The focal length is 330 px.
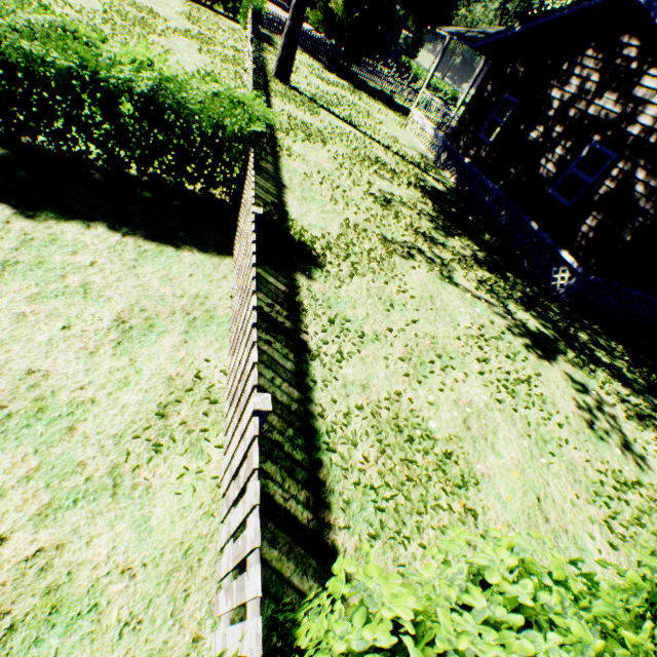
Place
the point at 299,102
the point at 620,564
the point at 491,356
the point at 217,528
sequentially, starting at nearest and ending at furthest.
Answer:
the point at 217,528 → the point at 620,564 → the point at 491,356 → the point at 299,102

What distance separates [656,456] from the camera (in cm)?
613

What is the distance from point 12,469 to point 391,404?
384cm

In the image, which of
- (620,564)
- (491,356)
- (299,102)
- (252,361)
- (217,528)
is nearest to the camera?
(252,361)

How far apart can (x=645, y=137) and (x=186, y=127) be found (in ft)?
35.9

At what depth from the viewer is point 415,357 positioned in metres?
5.41

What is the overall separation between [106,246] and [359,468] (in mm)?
4339

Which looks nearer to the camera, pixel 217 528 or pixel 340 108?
pixel 217 528

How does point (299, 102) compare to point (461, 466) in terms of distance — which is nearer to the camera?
point (461, 466)

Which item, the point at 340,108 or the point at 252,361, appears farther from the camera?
the point at 340,108

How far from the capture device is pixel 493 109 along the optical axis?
1328cm

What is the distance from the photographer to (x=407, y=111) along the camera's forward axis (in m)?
24.4

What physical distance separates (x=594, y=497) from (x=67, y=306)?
7448 millimetres

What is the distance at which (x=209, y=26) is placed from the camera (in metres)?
17.5

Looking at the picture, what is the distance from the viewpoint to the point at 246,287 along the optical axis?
3246 millimetres

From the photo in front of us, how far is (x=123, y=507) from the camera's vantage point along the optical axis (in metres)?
2.66

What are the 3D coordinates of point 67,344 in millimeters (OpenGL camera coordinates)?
(-2669, -163, -3355)

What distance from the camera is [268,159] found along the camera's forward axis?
28.1 ft

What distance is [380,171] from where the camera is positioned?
11.5 metres

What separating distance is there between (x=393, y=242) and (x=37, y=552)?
7645 mm

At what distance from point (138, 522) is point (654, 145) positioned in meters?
12.7

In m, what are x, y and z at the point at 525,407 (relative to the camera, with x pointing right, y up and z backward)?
(3.35, -1.34, -5.61)

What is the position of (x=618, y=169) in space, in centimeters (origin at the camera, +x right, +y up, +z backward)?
(779, 426, -883)
